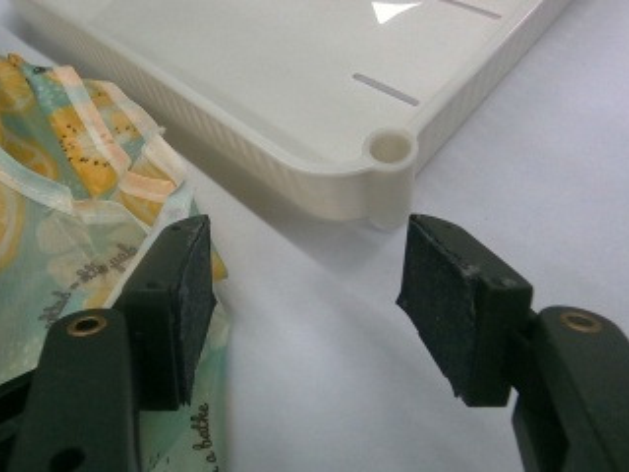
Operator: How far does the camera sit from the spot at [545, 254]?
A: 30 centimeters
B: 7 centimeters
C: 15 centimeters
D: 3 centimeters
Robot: C: 15 centimeters
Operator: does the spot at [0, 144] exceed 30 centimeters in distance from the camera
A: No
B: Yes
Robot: A: No
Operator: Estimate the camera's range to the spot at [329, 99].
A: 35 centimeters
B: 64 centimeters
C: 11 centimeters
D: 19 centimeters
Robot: D: 19 centimeters
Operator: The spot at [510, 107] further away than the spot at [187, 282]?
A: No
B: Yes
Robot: B: Yes
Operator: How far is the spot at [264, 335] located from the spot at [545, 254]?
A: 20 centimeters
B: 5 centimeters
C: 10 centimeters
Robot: C: 10 centimeters
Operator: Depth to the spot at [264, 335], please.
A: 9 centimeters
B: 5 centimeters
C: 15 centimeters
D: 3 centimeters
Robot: C: 15 centimeters
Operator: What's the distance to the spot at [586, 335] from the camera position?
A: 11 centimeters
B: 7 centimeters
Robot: B: 7 centimeters
